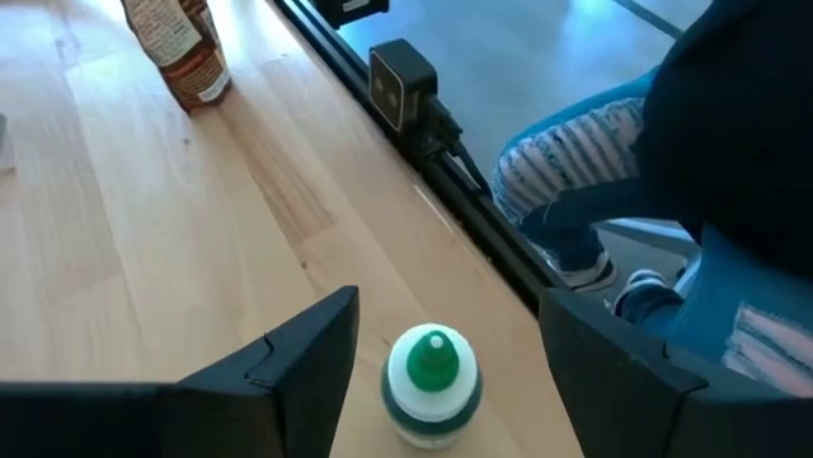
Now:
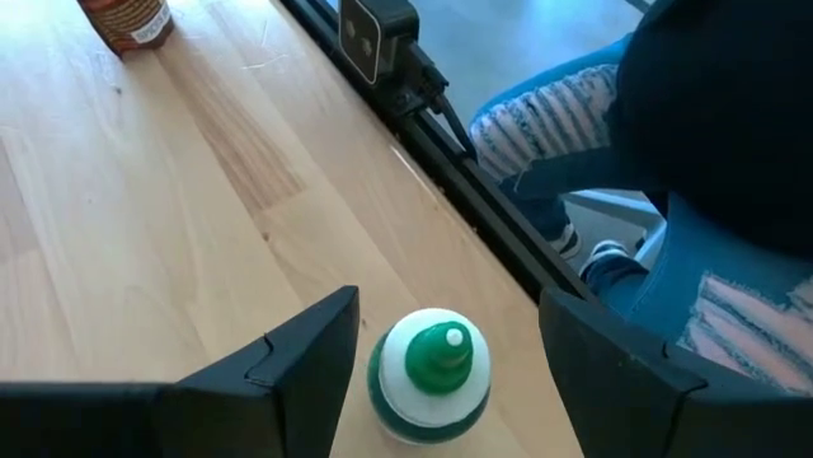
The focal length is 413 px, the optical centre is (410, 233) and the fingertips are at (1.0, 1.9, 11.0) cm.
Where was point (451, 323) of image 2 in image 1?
[436, 331]
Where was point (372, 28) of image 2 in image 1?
[396, 84]
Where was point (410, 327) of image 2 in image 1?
[411, 337]
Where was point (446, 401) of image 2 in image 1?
[442, 396]
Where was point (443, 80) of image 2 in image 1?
[458, 128]
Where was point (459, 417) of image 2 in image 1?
[455, 411]
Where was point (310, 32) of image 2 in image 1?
[346, 85]
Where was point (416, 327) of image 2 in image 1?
[414, 337]
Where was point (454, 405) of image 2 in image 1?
[449, 400]
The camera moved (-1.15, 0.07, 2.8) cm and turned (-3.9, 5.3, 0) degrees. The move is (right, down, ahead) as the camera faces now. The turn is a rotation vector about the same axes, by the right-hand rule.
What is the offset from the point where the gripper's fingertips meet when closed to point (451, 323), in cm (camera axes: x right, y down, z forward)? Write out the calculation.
In image 1: (436, 331)
Lens distortion: small
Corrected for the turn = (436, 331) rotated by (3.9, -5.3, 0) degrees = (398, 302)
Disparity in x = 398 - 451 = -53 px
Pixels from centre = 398 - 410 = -12 px
Depth = (focal length · move right - pixels from centre · move ahead) / disparity = (413 · (-1.15) - (-12) · 2.8) / (-53) = (-474.95 - (-33.6)) / (-53) = -441.35 / (-53) = 8.3 cm
Right of the camera = (x - centre x) · depth / focal length = (451 - 410) · 8.3 / 413 = 0.8 cm
Down from the camera = (y - centre y) · depth / focal length = (323 - 233) · 8.3 / 413 = 1.8 cm
Offset = (right, down, depth) - fingertips = (0.8, 1.8, 8.3) - (1.0, 1.9, 11.0) = (-0.2, -0.1, -2.7) cm
Would the fingertips close on that exact spot? yes
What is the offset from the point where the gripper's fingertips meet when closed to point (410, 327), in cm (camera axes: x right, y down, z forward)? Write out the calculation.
In image 1: (411, 337)
Lens distortion: small
Corrected for the turn = (411, 337) rotated by (3.9, -5.3, 0) degrees = (373, 308)
Disparity in x = 373 - 410 = -37 px
Pixels from centre = 373 - 410 = -37 px
Depth = (focal length · move right - pixels from centre · move ahead) / disparity = (413 · (-1.15) - (-37) · 2.8) / (-37) = (-474.95 - (-103.6)) / (-37) = -371.35 / (-37) = 10.0 cm
Right of the camera = (x - centre x) · depth / focal length = (410 - 410) · 10.0 / 413 = 0.0 cm
Down from the camera = (y - centre y) · depth / focal length = (327 - 233) · 10.0 / 413 = 2.3 cm
Offset = (right, down, depth) - fingertips = (0.0, 2.3, 10.0) - (1.0, 1.9, 11.0) = (-1.0, 0.4, -1.0) cm
Would the fingertips close on that exact spot? yes
